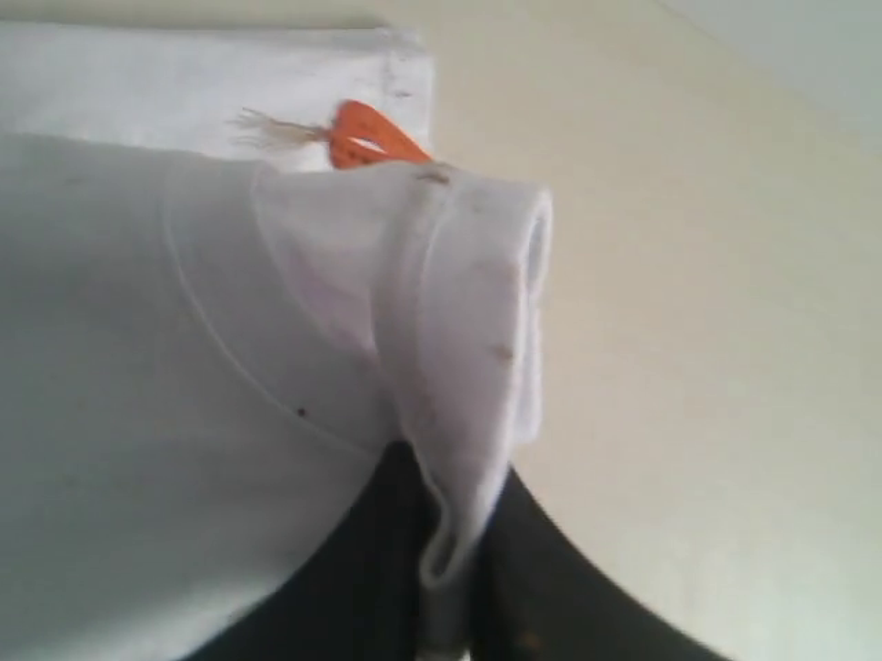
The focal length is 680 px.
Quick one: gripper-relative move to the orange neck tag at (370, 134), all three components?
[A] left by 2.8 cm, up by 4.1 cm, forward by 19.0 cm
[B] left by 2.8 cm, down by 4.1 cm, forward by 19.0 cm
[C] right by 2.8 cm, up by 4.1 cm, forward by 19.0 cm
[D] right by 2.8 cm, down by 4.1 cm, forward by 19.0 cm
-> A
